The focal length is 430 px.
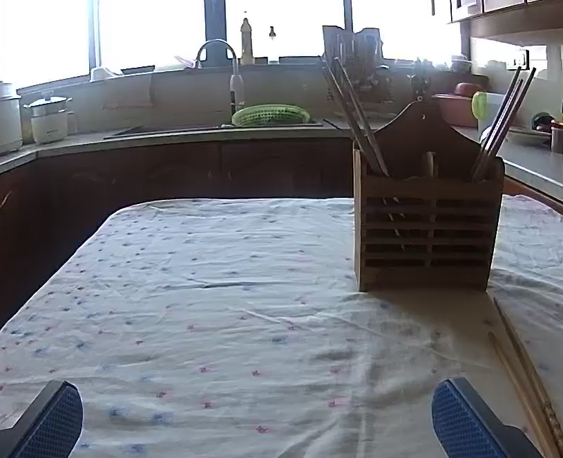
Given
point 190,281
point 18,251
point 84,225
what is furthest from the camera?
point 84,225

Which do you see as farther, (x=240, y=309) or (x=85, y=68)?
(x=85, y=68)

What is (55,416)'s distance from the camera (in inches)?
3.18

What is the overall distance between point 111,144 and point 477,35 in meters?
1.951

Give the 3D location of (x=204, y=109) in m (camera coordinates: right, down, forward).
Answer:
(-0.356, -0.567, 1.946)

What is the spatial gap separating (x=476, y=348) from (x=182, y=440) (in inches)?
9.99

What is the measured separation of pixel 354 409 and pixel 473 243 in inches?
9.38

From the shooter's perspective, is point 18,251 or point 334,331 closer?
point 334,331

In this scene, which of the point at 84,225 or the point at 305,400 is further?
the point at 84,225

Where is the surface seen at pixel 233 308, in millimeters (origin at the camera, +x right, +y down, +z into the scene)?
(-46, 77, 406)

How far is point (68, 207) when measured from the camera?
1.518 metres

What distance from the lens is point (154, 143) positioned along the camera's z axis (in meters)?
1.462

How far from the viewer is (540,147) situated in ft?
3.999

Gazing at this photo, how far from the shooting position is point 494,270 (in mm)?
476

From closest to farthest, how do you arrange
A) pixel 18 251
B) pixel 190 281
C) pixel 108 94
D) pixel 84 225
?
pixel 190 281 < pixel 18 251 < pixel 84 225 < pixel 108 94

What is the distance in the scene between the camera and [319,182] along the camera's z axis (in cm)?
154.5

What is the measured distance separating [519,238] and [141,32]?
6.793ft

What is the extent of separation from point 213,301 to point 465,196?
0.904 ft

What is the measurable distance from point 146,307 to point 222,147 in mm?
1143

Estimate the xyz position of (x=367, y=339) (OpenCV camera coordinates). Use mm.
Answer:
(75, 94, 356)

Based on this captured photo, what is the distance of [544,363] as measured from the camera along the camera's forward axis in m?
0.304

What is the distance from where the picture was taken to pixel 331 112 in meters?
1.960

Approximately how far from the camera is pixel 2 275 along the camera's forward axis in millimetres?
1251
